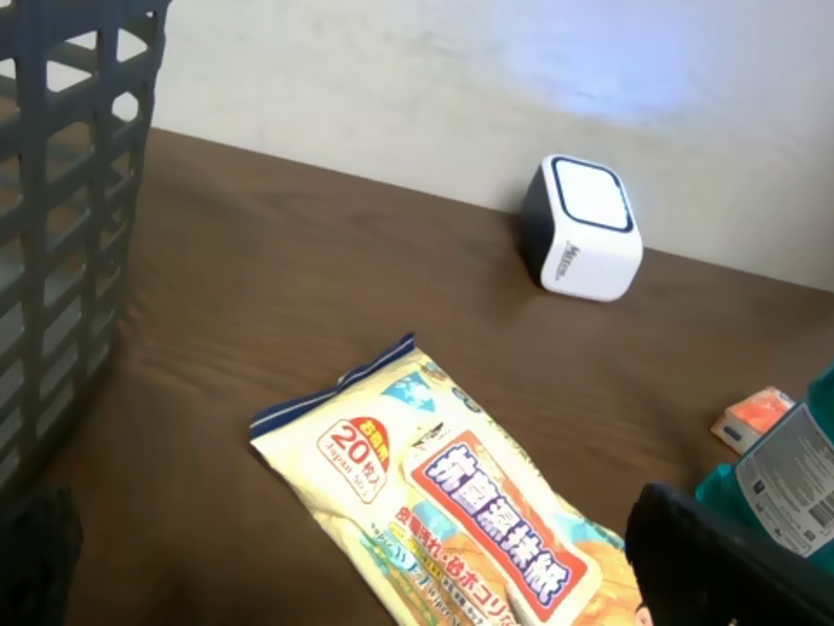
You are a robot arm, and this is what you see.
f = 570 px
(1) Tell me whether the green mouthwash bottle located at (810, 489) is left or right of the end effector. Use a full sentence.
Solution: In the photo, the green mouthwash bottle located at (810, 489) is found to the right of the gripper.
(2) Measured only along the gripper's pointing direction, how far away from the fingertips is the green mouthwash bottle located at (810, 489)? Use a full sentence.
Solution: Looking down the gripper's axis, the fingertips are behind the green mouthwash bottle located at (810, 489) by 135 mm.
